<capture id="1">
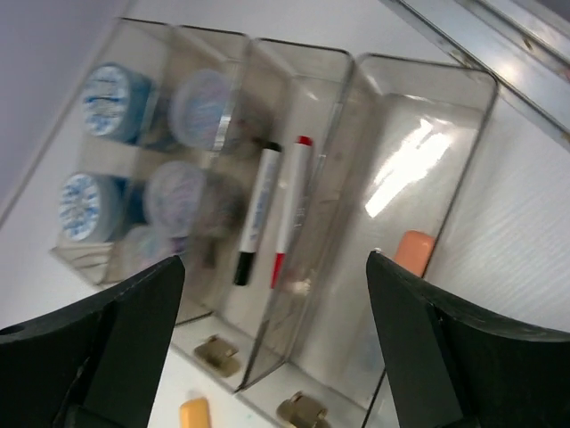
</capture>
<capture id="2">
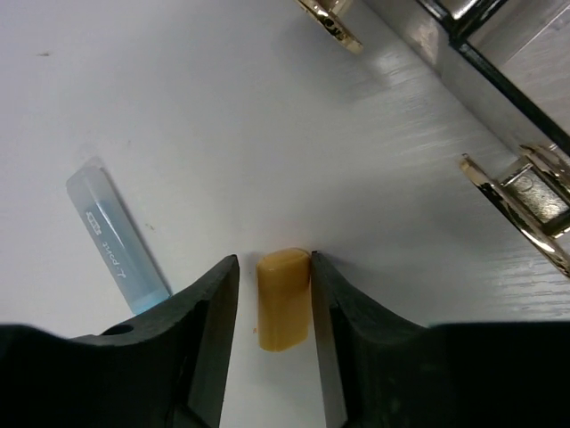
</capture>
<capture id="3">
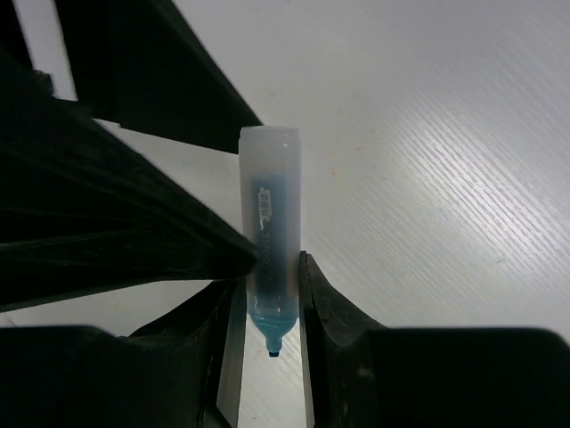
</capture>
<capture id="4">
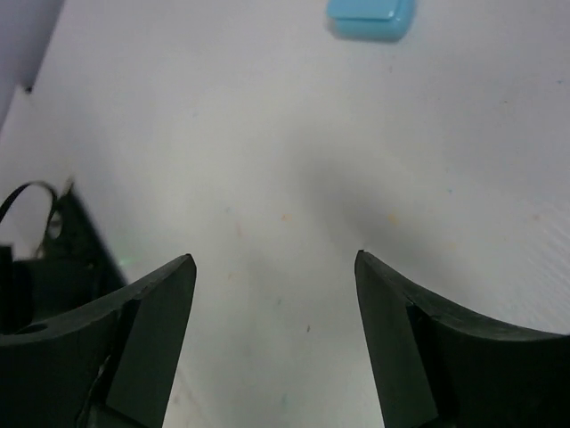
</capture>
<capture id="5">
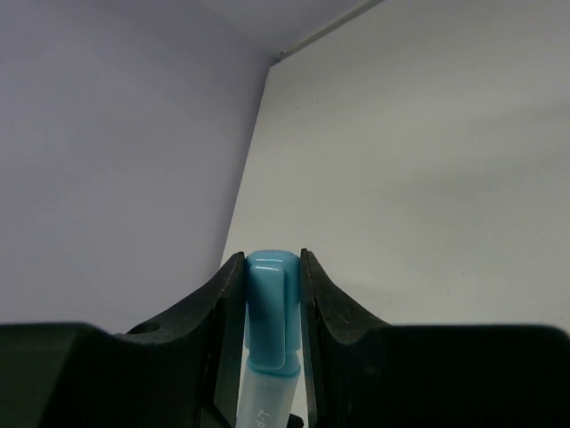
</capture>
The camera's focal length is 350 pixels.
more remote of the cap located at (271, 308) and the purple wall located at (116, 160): The purple wall
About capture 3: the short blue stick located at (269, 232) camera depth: 0.129 m
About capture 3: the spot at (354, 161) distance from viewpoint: 0.222 m
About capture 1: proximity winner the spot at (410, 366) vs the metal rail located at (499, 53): The spot at (410, 366)
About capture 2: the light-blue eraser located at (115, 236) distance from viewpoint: 0.178 m
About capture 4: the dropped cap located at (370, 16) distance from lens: 0.182 m
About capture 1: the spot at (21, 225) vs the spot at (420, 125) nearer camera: The spot at (420, 125)
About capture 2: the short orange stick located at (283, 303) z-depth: 0.142 m
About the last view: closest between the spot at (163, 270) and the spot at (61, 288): The spot at (61, 288)
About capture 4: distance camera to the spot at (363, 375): 0.199 m
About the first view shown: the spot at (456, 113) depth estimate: 0.229 m
